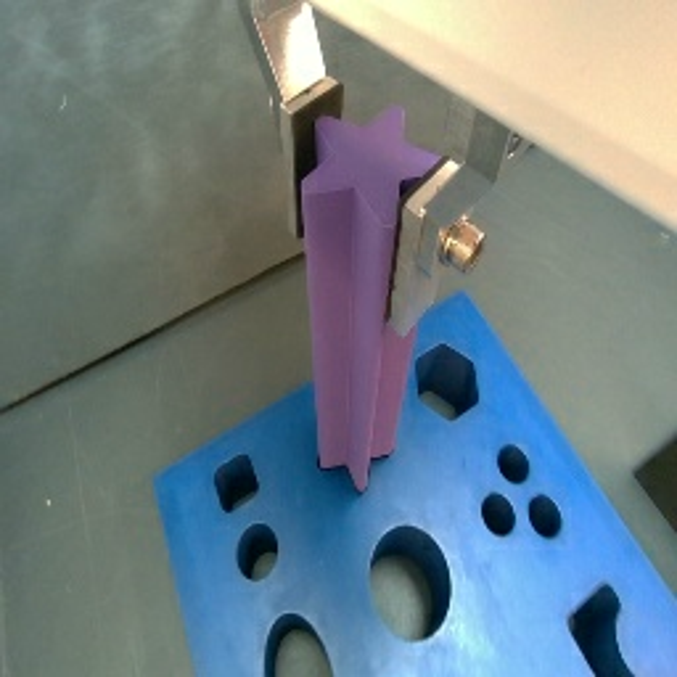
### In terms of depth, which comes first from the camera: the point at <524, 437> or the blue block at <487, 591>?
The blue block at <487, 591>.

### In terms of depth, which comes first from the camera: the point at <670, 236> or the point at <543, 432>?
The point at <543, 432>.

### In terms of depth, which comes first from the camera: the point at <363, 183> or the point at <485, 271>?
The point at <363, 183>.

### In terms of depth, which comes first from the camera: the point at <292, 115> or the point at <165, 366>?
The point at <292, 115>.

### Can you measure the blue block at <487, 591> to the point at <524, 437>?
7.3 cm.

